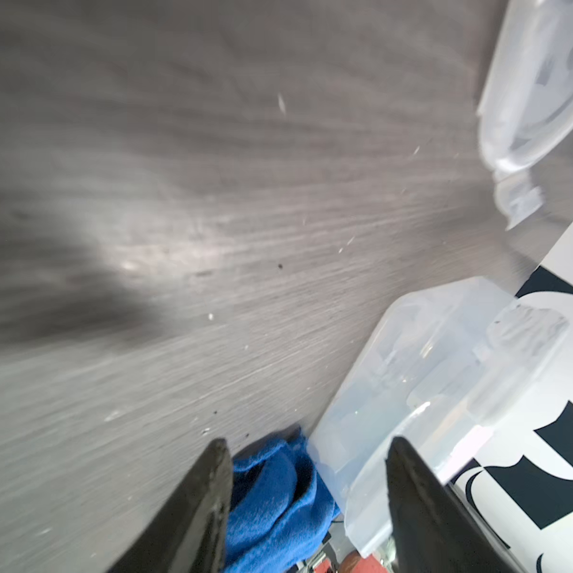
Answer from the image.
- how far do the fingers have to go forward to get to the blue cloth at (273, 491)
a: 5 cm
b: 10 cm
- a
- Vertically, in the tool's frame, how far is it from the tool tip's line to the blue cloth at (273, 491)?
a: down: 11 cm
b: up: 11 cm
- a
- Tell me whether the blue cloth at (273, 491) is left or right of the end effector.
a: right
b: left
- b
